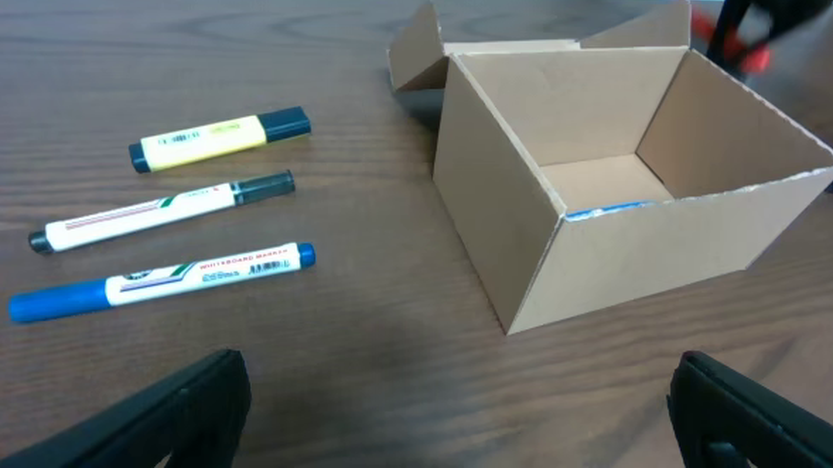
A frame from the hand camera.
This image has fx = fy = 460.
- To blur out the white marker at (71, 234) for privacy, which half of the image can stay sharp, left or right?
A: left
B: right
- B
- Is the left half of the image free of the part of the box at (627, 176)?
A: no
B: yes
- B
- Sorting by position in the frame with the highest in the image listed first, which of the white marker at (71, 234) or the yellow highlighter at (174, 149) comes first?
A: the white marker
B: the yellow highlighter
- B
